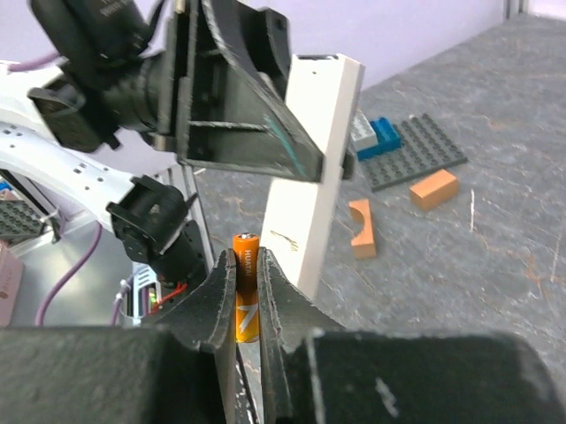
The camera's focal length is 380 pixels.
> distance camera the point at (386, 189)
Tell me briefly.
Somewhere near 53.3 cm.
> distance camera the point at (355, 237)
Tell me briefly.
Somewhere near 48.8 cm.
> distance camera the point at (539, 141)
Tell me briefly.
Somewhere near 50.8 cm.
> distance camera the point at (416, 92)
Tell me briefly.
Somewhere near 68.5 cm.
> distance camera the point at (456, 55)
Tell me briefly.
Somewhere near 73.1 cm.
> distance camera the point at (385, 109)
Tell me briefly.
Somewhere near 67.7 cm.
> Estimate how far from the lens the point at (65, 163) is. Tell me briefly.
That's 43.2 cm.
